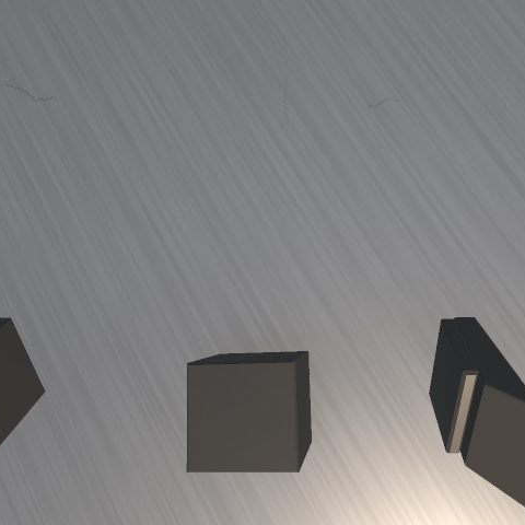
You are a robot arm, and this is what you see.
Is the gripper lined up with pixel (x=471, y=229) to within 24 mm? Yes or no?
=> No
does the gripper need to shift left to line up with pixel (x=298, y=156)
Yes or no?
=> No
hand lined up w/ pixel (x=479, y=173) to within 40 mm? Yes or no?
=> No
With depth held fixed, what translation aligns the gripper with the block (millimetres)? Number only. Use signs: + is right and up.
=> 5, -5
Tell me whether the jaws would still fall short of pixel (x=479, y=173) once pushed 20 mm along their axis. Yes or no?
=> Yes
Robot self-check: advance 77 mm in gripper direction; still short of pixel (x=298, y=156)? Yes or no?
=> No
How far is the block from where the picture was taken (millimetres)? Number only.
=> 73
